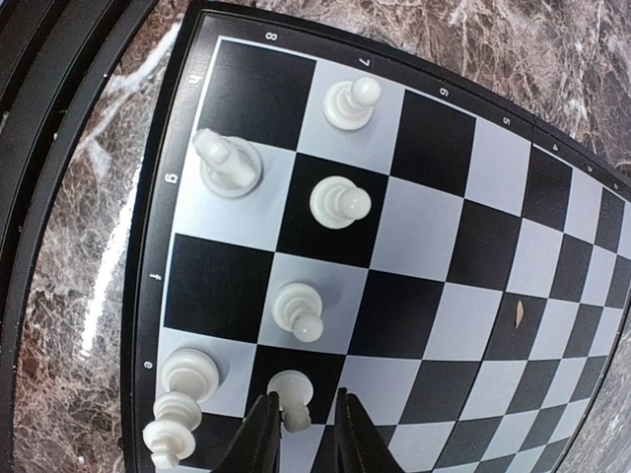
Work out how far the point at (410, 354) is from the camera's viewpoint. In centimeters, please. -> 11.8
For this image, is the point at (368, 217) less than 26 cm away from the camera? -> yes
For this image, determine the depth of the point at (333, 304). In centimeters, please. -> 10.9
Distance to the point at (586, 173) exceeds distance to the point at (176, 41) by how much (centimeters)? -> 3.3
